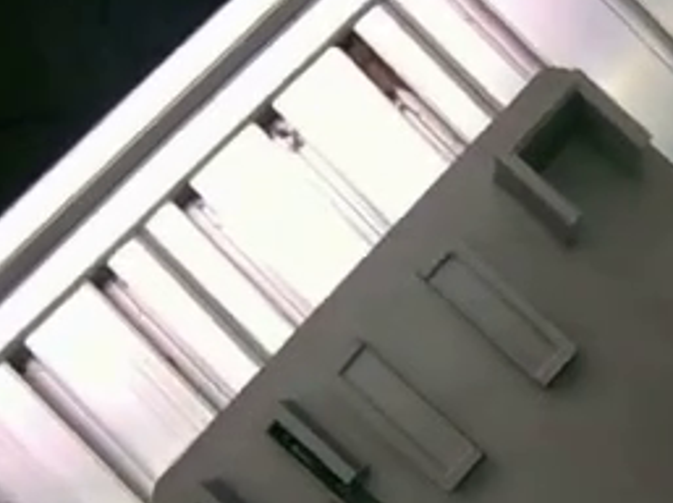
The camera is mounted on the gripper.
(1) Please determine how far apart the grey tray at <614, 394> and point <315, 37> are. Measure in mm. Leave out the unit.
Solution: 163
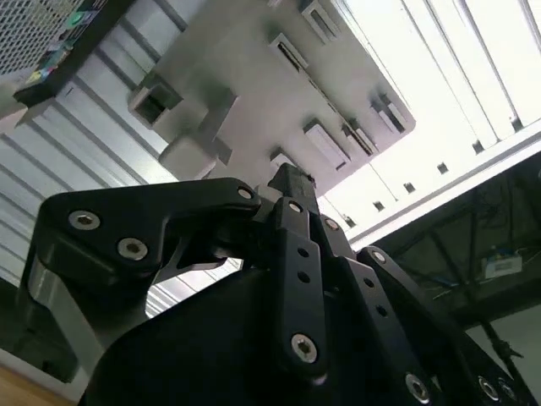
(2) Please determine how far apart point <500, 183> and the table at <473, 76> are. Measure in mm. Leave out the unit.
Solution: 1133
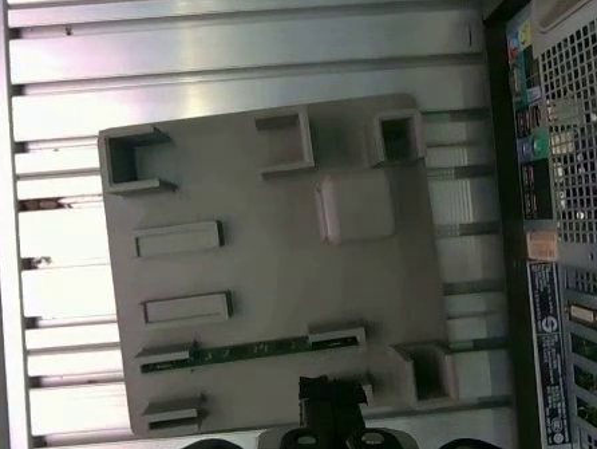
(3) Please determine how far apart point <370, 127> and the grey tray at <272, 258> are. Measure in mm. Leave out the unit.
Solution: 106
